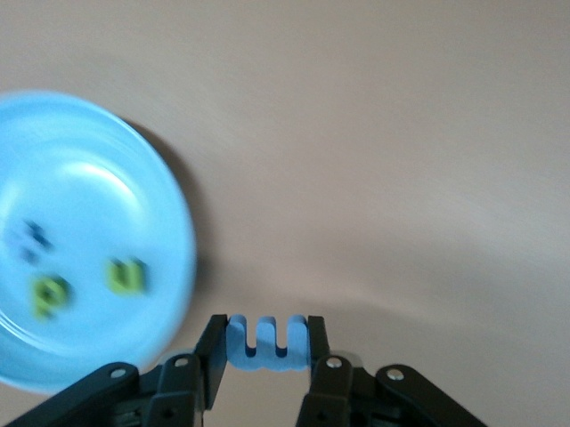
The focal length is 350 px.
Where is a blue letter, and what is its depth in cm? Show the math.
Pixel: (267, 344)
Endpoints: (268, 317), (268, 369)
Size in the image = 369 − 317 = 52 px
Physical size ≈ 2.3 cm
Distance = focal length × physical size ÷ size in the image = 350 × 2.3 ÷ 52 = 15.5 cm
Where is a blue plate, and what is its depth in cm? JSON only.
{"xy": [89, 151], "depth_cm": 24.0}
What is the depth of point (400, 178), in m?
0.232
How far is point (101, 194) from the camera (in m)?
0.243
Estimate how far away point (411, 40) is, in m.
0.226
